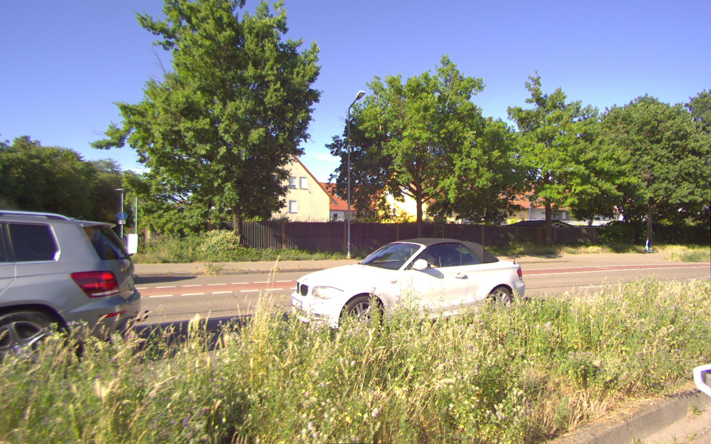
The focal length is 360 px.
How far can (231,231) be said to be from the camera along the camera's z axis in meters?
18.7

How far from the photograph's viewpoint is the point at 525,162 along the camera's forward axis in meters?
25.5

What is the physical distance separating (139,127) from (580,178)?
2605cm

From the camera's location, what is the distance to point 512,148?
2397cm

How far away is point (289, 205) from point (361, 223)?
20246 mm

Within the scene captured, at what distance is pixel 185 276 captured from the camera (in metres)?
13.2

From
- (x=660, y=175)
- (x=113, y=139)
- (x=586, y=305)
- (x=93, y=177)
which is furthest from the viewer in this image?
(x=93, y=177)

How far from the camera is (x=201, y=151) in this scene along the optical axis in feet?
46.6

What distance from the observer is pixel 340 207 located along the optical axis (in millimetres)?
79340

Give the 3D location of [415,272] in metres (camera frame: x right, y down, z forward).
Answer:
(0.87, 0.71, 5.59)

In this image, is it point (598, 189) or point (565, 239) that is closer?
point (598, 189)

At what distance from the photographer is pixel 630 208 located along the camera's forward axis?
121ft

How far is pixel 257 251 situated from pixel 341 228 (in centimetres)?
601

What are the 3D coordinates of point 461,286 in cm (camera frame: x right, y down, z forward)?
(169, 97, 594)

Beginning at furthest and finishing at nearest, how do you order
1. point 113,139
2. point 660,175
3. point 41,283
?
point 660,175, point 113,139, point 41,283

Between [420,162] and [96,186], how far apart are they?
4261cm

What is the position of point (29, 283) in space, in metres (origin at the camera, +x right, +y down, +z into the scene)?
(-3.25, 0.57, 3.60)

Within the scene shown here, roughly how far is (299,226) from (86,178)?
3804 centimetres

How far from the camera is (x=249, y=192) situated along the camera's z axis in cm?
1890

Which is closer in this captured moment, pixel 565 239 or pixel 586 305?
pixel 586 305

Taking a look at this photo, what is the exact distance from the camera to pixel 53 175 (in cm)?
3582

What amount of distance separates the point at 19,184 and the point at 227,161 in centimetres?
2508

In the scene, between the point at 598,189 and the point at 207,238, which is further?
the point at 598,189
